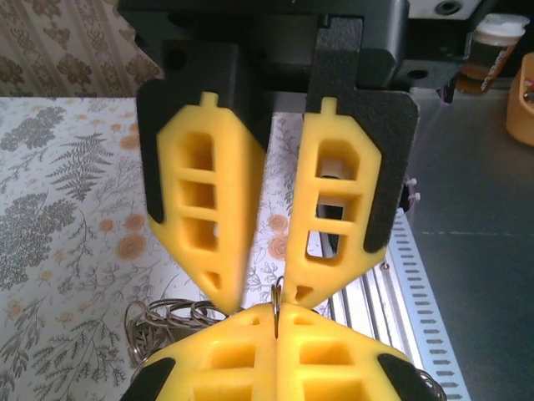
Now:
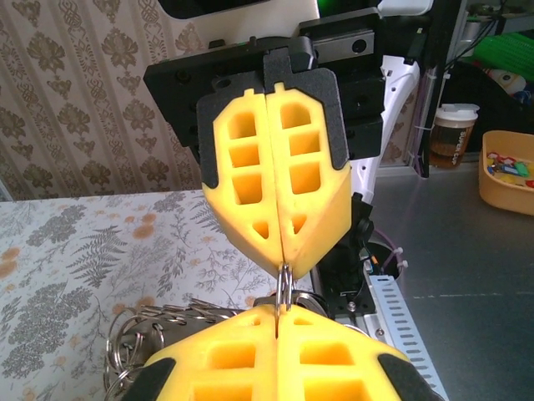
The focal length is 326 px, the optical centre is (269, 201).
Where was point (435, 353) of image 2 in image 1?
[440, 290]
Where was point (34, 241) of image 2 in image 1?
[7, 145]
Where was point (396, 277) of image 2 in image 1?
[406, 210]
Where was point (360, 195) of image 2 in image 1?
hidden
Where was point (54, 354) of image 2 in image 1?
[38, 268]
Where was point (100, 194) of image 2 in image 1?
[81, 95]
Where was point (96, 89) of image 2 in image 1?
out of view
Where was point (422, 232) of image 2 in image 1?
[438, 164]
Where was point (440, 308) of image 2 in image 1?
[449, 245]
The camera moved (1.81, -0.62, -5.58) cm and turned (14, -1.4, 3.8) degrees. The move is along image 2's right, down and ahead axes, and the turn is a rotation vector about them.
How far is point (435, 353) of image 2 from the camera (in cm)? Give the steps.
In image 1: (440, 290)
Lens distortion: small
Without the rotation = (440, 290) rotated by (-14, 1.4, -3.8) degrees = (477, 372)
Disparity in x = 477 - 435 = 42 px
Pixels from centre = 477 - 269 = 208 px
Depth = (focal length * move right - pixels from centre * move ahead) / disparity = (326 * 1.81 - 208 * (-5.58)) / 42 = (590.06 - (-1160.64)) / 42 = 1750.7 / 42 = 41.7 cm
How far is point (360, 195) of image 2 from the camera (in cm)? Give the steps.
In image 1: hidden, so can't triangulate
Depth by eye ≈ 42.8 cm
